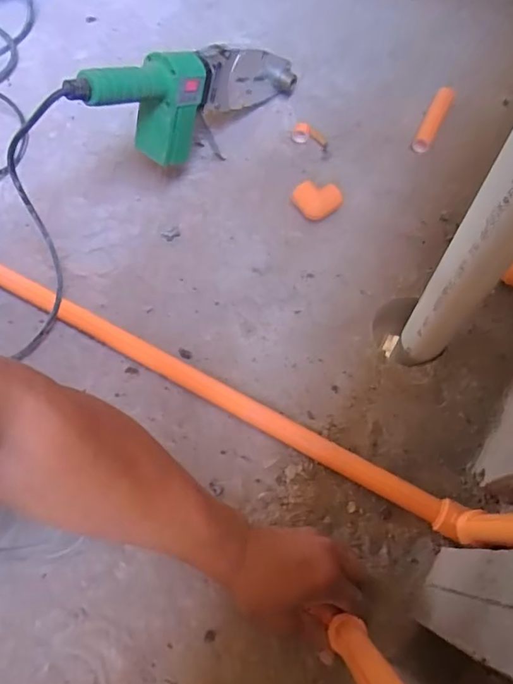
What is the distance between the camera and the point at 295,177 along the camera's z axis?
2.255 ft

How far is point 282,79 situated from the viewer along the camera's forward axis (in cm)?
74.1

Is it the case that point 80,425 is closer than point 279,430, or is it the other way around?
point 80,425

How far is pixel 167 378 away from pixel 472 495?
0.35 meters

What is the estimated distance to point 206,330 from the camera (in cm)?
61.1

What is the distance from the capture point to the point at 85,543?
0.50 metres

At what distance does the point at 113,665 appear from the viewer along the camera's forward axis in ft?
1.57

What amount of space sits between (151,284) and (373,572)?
0.42 m

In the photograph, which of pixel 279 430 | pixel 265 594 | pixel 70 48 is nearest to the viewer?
pixel 265 594

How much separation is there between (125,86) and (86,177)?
0.22 m

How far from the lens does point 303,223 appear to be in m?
0.66

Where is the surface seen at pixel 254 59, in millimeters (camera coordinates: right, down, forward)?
(-2, -384, 674)

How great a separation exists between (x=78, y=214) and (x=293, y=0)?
1.672ft

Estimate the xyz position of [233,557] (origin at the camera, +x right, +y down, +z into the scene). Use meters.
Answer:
(-0.019, 0.180, 0.415)

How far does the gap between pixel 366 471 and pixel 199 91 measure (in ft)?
1.53

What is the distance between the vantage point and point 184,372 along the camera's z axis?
1.874 ft

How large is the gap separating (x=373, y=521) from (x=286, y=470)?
0.338 feet

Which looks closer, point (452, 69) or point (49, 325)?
point (49, 325)

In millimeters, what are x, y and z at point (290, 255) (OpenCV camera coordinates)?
(44, -113, 646)

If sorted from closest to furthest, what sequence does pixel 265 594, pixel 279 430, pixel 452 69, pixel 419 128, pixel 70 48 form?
pixel 265 594
pixel 279 430
pixel 419 128
pixel 452 69
pixel 70 48

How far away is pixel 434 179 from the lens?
67.2 cm

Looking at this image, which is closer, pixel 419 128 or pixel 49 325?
pixel 49 325

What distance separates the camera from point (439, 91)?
72.6 centimetres
